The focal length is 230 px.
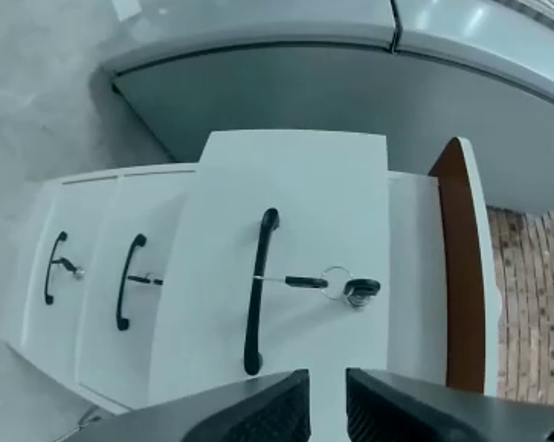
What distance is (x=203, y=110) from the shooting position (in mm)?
612

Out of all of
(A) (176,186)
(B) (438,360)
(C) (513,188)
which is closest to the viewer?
(B) (438,360)

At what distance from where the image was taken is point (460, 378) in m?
0.126

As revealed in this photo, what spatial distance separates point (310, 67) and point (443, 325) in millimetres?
507

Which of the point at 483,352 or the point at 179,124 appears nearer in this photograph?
the point at 483,352

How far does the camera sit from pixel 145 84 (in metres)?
0.549

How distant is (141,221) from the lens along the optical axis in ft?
0.938

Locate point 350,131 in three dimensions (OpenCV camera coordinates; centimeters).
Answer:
(18.1, -23.7, 57.1)

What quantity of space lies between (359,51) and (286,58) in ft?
0.471

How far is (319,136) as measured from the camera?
21.9 centimetres

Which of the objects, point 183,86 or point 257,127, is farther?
point 257,127

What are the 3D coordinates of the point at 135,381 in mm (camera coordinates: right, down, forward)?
(-162, 163, 202)

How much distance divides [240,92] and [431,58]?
0.414 m

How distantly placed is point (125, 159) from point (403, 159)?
0.809m

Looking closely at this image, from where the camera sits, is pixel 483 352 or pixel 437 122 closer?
pixel 483 352

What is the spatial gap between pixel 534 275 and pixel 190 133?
4.507 feet

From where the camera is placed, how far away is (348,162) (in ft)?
0.656

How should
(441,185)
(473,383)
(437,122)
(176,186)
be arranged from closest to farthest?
(473,383) → (441,185) → (176,186) → (437,122)

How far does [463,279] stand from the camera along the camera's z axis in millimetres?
158

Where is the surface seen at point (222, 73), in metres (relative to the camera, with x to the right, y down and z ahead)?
(-0.132, -0.332, 0.499)

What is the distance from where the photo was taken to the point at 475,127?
1.389 ft

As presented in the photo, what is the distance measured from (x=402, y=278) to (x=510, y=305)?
83.5 centimetres

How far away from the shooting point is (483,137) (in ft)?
1.433
